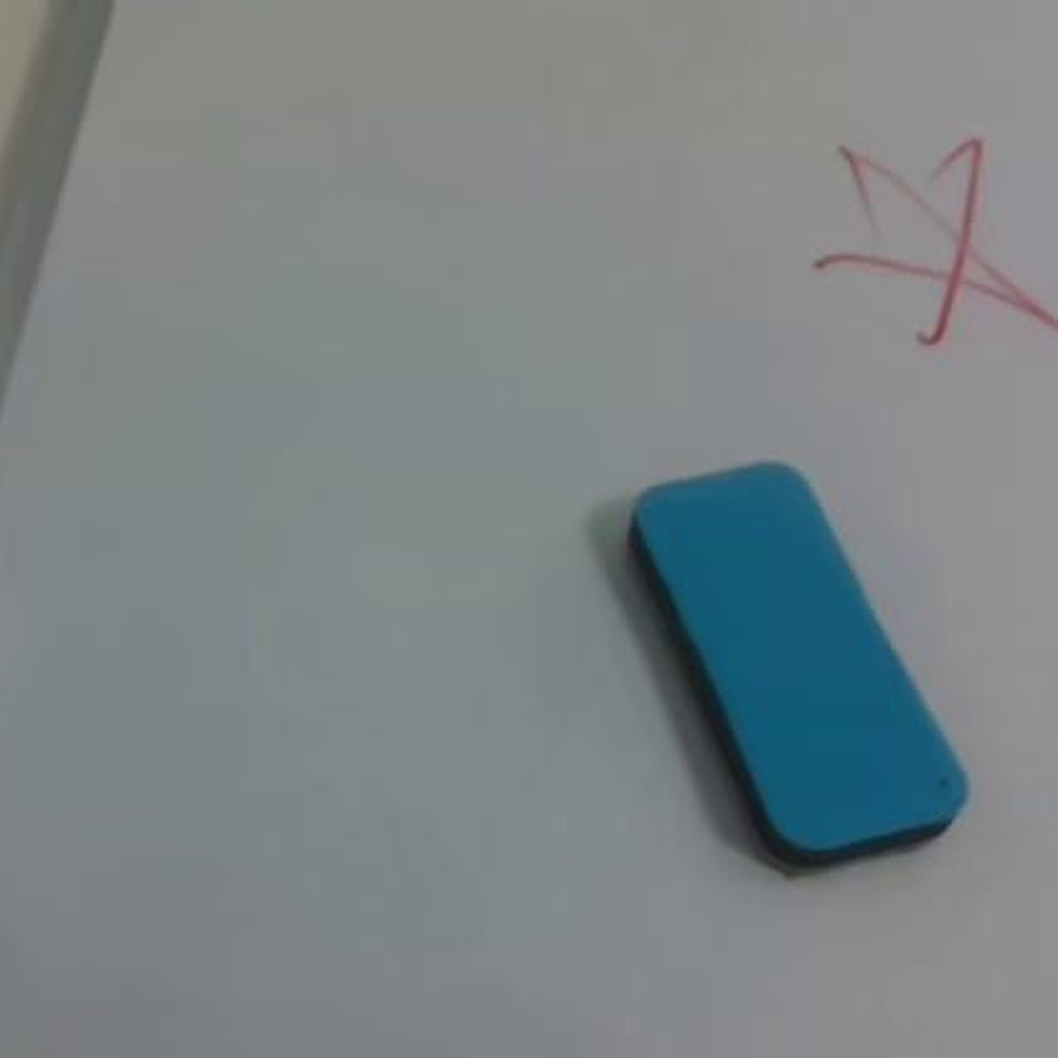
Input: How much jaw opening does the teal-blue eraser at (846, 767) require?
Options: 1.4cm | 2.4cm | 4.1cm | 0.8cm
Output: 4.1cm
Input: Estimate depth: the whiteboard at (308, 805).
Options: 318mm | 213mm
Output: 318mm
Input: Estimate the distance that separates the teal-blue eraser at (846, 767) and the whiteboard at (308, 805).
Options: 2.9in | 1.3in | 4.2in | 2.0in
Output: 4.2in
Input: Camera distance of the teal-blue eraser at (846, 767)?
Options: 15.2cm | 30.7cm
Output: 30.7cm
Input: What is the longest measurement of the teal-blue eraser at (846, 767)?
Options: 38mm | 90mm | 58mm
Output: 90mm
